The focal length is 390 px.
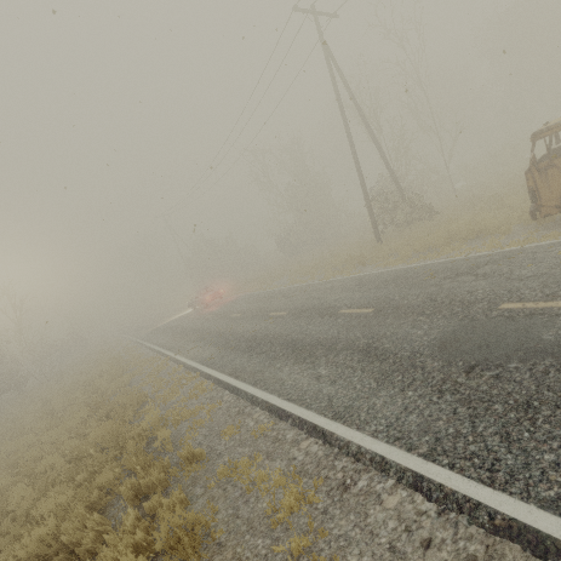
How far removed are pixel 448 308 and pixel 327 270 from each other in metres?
13.5

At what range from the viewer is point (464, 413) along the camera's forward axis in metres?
4.47

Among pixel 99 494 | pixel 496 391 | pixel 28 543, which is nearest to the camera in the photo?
pixel 496 391

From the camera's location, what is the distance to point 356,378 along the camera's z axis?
665 cm

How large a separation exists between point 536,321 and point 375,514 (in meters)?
3.79

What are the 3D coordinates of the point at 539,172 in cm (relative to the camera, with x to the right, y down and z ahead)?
(684, -280, 1034)

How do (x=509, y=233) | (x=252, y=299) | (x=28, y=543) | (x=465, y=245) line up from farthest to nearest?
(x=252, y=299) → (x=465, y=245) → (x=509, y=233) → (x=28, y=543)

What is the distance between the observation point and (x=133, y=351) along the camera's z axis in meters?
26.4

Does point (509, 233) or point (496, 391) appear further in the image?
point (509, 233)

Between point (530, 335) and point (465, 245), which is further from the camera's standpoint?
point (465, 245)

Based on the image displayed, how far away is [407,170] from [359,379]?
19.8 metres

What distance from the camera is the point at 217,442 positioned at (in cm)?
723

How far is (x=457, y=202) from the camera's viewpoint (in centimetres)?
2287

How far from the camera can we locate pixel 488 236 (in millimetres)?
12839

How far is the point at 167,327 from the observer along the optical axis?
94.4 feet

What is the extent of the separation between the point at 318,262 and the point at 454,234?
10914mm

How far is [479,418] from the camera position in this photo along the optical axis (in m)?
4.28

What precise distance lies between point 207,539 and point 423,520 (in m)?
2.76

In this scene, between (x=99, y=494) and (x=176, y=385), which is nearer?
(x=99, y=494)

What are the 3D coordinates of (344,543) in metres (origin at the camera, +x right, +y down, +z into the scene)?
(0.65, 2.67, 3.72)
